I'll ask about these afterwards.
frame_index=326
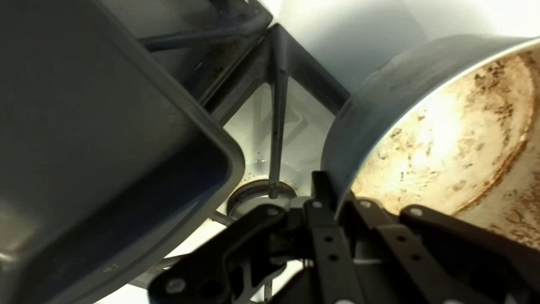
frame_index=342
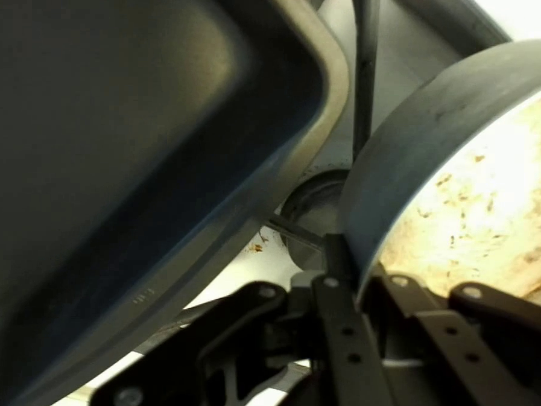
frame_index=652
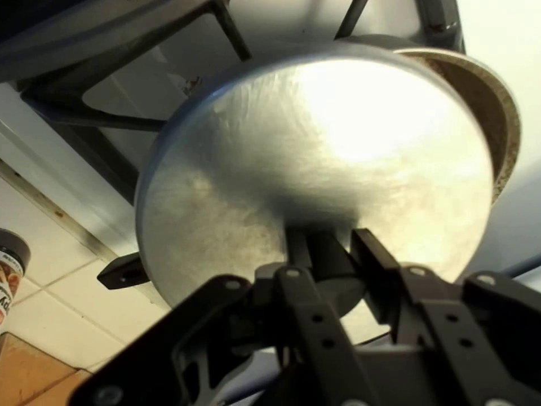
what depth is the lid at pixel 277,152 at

Maybe 15.0 cm.

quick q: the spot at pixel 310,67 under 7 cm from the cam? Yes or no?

No.

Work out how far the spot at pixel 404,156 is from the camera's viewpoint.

About 15.9 cm.

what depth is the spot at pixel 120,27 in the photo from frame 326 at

Depth: 11.7 cm.

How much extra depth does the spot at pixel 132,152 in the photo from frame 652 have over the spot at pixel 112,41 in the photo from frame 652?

Estimated 12.6 cm.

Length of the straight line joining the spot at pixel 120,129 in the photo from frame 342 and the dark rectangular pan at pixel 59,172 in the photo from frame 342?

They're about 3.3 cm apart.

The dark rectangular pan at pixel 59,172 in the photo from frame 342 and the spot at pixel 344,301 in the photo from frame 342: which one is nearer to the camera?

The spot at pixel 344,301 in the photo from frame 342 is in front.

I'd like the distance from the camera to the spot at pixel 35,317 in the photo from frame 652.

35.3 cm.

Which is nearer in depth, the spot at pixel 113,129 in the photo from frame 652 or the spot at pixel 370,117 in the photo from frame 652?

The spot at pixel 370,117 in the photo from frame 652, by the look of it.

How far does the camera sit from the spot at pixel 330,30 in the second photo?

The depth is 12.8 cm.

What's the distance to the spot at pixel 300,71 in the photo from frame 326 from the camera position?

Somewhere near 20.9 cm.

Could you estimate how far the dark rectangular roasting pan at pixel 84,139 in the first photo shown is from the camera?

Looks like 18.8 cm.

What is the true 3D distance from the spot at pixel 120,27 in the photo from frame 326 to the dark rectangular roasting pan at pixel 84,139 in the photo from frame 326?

Close to 9.8 cm.

